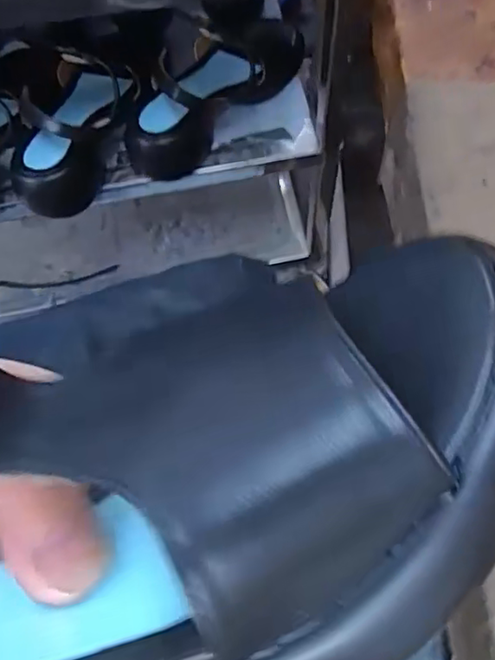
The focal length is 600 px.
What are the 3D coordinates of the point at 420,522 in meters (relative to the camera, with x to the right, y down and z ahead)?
(0.038, 0.041, 0.132)

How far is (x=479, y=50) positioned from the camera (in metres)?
0.379

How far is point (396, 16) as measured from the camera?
15.53 inches

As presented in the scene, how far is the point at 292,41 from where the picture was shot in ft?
2.062

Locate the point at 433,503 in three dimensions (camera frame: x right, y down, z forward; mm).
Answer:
(41, 37, 131)

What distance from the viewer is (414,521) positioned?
132 mm

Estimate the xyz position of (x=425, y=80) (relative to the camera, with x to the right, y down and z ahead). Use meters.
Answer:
(0.119, -0.166, 0.368)

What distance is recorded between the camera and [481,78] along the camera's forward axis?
0.374 metres

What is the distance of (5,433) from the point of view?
5.39 inches

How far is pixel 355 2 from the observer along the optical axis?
46.2 centimetres

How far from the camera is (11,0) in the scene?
399mm

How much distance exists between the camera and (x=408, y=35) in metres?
0.391

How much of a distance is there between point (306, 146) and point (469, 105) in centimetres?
29.7

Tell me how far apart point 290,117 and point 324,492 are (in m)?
0.587

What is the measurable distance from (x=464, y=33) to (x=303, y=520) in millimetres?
380

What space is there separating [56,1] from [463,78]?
0.286 meters
